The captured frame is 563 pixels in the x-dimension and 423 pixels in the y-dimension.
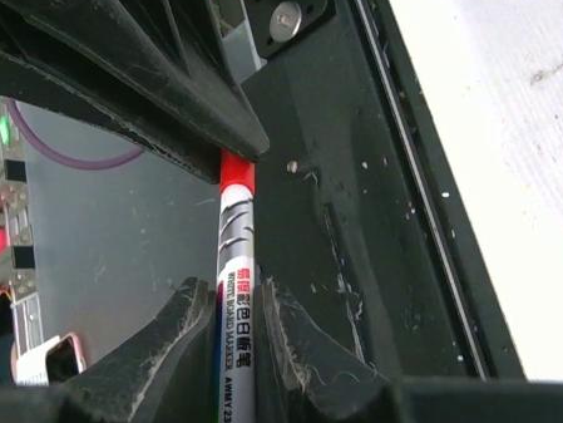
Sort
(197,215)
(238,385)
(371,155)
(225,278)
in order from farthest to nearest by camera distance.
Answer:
(197,215)
(371,155)
(225,278)
(238,385)

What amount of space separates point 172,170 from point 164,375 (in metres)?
0.426

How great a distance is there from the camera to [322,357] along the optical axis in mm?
89

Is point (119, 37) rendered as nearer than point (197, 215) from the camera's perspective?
Yes

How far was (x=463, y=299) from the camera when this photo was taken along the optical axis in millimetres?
308

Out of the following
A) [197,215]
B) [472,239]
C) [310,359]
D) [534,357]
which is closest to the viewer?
[310,359]

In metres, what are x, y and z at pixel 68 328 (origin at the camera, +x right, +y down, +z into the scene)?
(-0.241, 0.132, 0.597)

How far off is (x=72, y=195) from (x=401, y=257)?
42.6 cm

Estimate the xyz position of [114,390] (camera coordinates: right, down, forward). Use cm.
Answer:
(-2.2, 2.4, 7.1)

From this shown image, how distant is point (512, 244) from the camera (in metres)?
0.291

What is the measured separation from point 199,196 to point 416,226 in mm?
201

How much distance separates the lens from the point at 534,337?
279mm

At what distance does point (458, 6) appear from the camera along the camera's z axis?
1.055ft

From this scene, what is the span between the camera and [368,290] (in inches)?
13.60

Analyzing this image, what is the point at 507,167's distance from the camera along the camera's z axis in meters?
0.296

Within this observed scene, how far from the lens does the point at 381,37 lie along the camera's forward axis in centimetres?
35.5

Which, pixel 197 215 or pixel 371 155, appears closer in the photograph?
pixel 371 155

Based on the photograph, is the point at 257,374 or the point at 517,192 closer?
the point at 257,374

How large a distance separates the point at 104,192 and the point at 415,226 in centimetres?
36.0

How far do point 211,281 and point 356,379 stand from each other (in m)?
0.374

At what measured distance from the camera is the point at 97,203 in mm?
578

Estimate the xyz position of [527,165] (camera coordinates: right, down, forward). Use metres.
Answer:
(0.126, -0.024, 0.289)

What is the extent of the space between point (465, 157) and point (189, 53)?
0.196 m
